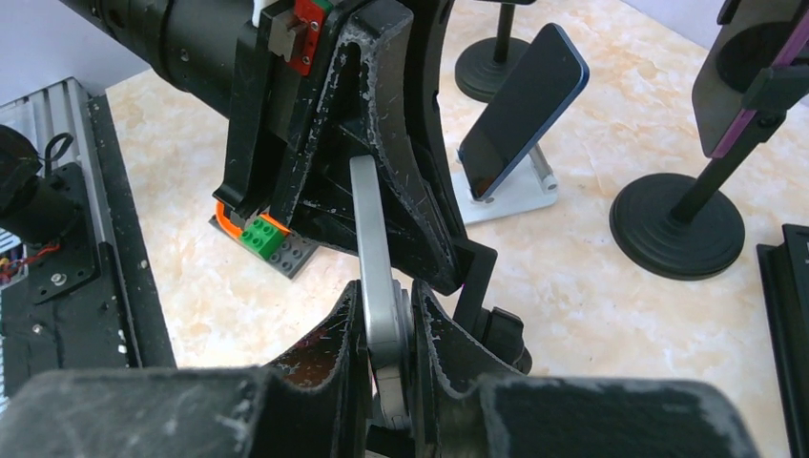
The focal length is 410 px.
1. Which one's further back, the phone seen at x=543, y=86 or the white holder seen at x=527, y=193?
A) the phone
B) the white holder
B
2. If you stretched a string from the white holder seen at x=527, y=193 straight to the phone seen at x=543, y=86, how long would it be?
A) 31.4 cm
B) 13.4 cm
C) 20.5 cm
B
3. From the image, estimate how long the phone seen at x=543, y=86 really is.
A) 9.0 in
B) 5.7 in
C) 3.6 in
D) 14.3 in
B
